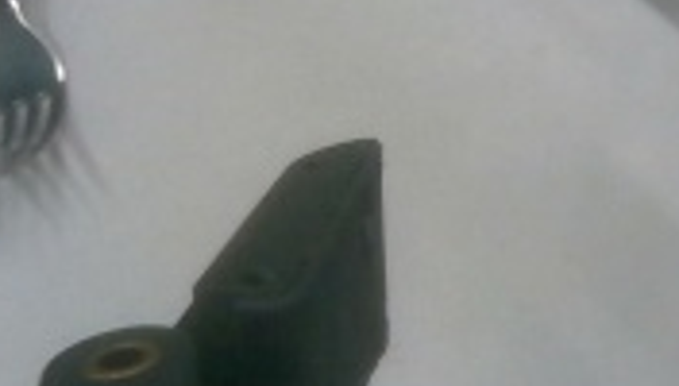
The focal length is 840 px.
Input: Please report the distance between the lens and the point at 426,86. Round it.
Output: Estimated at 22cm.
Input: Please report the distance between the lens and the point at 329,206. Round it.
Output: Estimated at 9cm.
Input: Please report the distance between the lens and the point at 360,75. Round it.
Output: Estimated at 23cm.
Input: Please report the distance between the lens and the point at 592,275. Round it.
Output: Estimated at 18cm.
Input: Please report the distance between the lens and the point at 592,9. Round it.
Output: Estimated at 22cm.
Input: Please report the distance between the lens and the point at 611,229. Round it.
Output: Estimated at 19cm.
